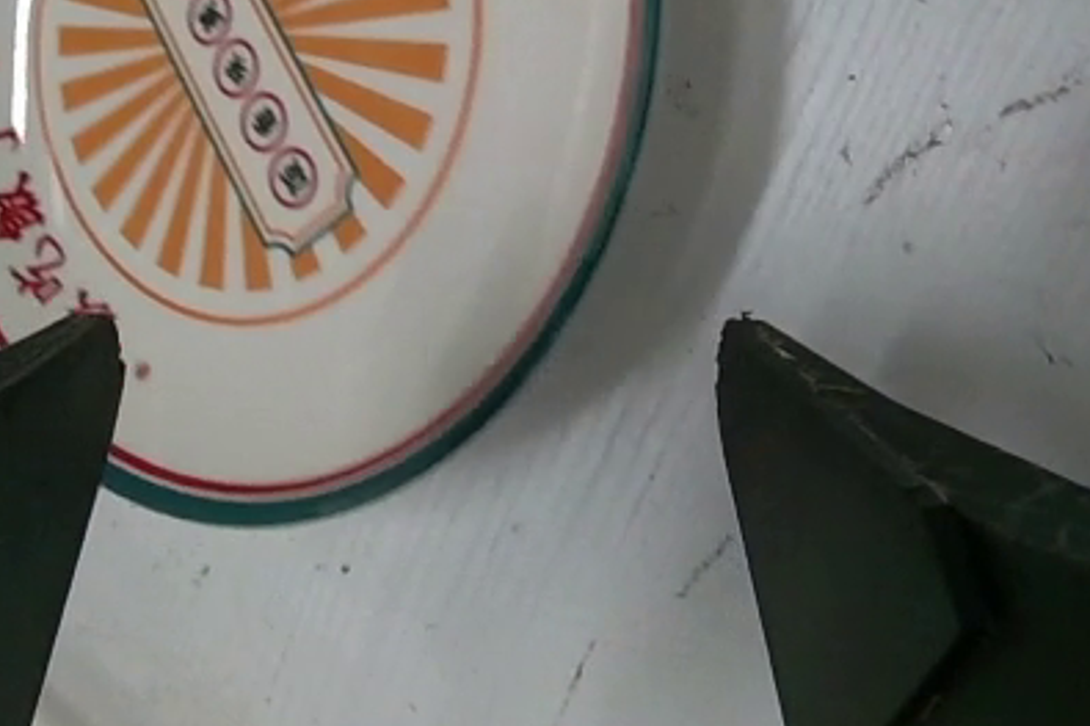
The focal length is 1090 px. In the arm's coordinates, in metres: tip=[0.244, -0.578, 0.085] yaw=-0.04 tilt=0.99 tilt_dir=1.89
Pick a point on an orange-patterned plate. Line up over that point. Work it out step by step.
Orange-patterned plate: pixel (252, 17)
Going straight down, the gripper lands at: (552, 318)
Error right in the picture ≈ -0.077 m
Error up in the picture ≈ 0.063 m
Picture right, in the arm's axes = (cos(yaw), sin(yaw)) = (cos(-0.04), sin(-0.04)) = (0.999, -0.040)
Picture up, in the arm's axes = (-sin(yaw), cos(yaw)) = (0.040, 0.999)
Move = error right × picture right + error up × picture up = -0.077 × (0.999, -0.040) + 0.063 × (0.040, 0.999) = (-0.074, 0.066) m
Goal = tip + move = (0.244, -0.578) + (-0.074, 0.066) = (0.170, -0.512) m
Distance to move = √((-0.074)² + 0.066²) = 0.099 m
Already lined up (within 0.02 m)? 0.099 ≥ 0.02, so no
